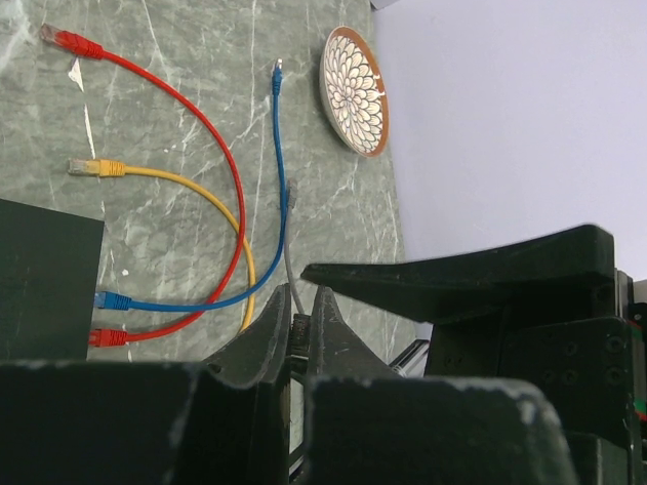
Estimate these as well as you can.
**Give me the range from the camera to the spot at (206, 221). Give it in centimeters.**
41.0

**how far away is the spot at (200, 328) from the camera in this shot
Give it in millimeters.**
392

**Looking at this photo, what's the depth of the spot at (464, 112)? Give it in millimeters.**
765

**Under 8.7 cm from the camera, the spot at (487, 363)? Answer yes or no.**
No

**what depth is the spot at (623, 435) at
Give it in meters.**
0.110

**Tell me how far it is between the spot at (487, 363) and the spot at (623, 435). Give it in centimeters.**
5.5

